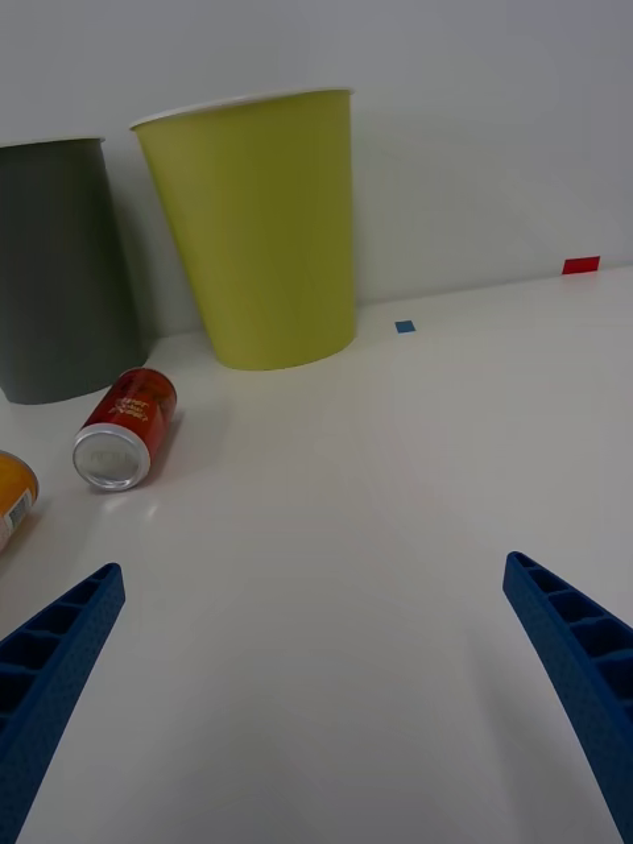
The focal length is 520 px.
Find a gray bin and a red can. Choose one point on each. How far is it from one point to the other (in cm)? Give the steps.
Gray bin: pixel (66, 306), depth: about 49.0 cm
Red can: pixel (124, 435), depth: about 33.4 cm
Difference across the image: about 16.5 cm
Depth difference = 49.0 - 33.4 = 15.6 cm
Total distance = sqrt(difference across the image^2 + depth difference^2) = sqrt(16.5^2 + 15.6^2) = 22.7 cm
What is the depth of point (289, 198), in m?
0.43
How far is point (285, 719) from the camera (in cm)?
19.7
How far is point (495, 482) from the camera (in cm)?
30.5
